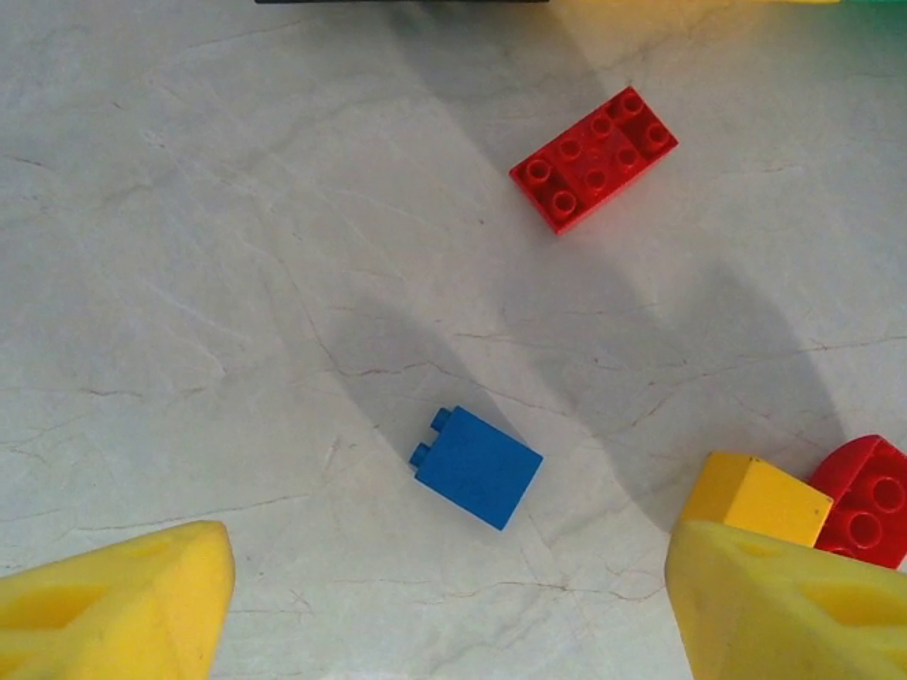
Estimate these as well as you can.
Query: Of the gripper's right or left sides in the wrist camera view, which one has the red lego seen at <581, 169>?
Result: Right.
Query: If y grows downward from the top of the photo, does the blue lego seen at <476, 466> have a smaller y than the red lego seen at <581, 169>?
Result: No.
